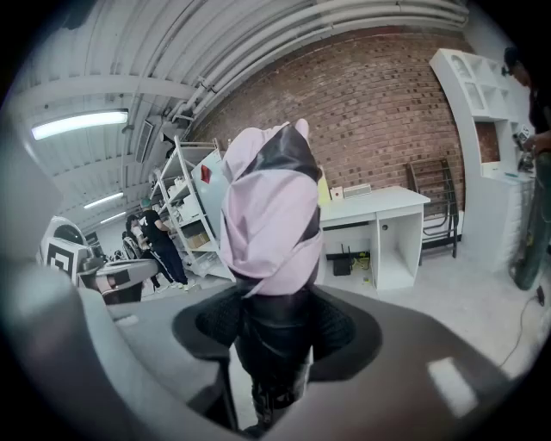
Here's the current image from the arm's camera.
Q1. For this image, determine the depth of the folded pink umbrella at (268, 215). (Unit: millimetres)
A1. Close to 72 mm.

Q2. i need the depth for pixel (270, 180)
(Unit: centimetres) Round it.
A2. Maybe 7 cm.

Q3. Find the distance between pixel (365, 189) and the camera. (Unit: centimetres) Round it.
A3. It's roughly 100 cm from the lens.

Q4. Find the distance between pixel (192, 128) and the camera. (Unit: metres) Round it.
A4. Roughly 1.76 m from the viewpoint.

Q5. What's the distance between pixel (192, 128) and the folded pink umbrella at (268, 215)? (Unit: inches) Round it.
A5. Around 108 in.

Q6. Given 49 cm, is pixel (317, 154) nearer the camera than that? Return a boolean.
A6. False

